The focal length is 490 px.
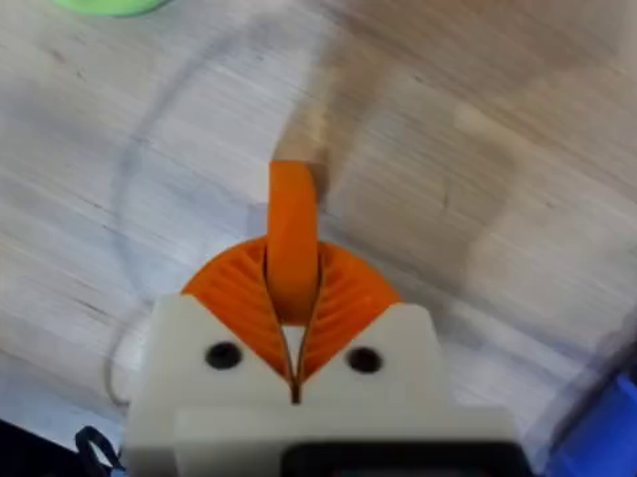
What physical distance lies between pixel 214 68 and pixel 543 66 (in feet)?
0.501

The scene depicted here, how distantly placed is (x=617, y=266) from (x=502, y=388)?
0.095 meters

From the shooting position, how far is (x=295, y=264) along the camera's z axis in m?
0.180

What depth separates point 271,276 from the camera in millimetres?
179

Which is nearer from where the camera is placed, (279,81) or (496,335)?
(279,81)

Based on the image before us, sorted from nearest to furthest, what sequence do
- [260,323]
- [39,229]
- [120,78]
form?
[260,323] → [120,78] → [39,229]

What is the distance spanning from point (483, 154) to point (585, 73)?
5.6 centimetres

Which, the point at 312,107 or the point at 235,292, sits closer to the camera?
the point at 235,292

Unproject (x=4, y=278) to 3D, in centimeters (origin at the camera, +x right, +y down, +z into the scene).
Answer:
(-17.9, 2.3, 26.5)

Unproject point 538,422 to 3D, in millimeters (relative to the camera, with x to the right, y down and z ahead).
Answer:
(135, 114, 312)

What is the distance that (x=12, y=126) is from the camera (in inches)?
9.17

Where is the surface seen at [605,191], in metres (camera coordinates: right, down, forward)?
(0.144, -0.024, 0.255)

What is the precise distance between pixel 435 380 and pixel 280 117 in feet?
0.482

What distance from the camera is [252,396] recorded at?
0.125 meters

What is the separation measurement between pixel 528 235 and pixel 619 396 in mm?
105

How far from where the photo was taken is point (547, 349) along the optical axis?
291 mm

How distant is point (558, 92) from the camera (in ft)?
0.773

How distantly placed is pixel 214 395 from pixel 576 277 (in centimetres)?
22.4

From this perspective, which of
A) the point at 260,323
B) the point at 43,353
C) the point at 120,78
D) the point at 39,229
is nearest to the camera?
the point at 260,323

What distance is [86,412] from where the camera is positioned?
304mm

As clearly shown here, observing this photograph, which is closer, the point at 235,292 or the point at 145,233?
the point at 235,292

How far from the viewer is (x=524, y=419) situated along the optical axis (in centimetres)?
31.2

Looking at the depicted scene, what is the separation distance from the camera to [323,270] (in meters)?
0.181
